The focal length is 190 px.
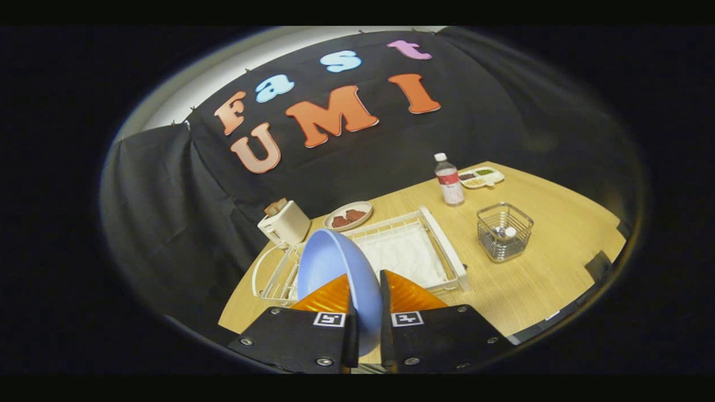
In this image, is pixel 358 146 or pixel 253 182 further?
pixel 253 182

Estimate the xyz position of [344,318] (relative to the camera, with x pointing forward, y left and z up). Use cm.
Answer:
(7.0, 0.7, -6.2)

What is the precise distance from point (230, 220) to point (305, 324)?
115.2 cm

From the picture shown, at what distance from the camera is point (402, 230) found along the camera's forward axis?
0.483 metres

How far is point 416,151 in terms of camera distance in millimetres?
738

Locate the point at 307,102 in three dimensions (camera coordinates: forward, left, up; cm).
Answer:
(67.9, 21.7, 49.2)

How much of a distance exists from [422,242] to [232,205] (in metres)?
1.075

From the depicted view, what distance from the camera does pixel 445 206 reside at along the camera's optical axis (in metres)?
0.513

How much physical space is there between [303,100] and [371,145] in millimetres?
383

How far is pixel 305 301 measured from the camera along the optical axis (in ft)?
0.304

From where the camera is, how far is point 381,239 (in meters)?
0.487

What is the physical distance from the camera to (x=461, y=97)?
59.2 cm

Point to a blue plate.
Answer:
[329, 268]

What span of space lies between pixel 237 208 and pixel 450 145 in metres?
1.218

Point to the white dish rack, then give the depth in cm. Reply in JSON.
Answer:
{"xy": [444, 245], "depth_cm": 22.8}

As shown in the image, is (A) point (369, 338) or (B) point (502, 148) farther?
(B) point (502, 148)

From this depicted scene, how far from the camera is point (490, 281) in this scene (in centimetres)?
22.3

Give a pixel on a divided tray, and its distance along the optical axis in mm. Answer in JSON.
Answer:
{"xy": [481, 177], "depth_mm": 534}

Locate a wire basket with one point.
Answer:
(504, 231)

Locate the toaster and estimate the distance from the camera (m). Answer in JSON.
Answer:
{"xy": [284, 223], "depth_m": 0.637}

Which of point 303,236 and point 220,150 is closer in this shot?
point 303,236

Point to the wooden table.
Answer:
[541,280]

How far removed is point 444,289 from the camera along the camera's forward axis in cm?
26.0
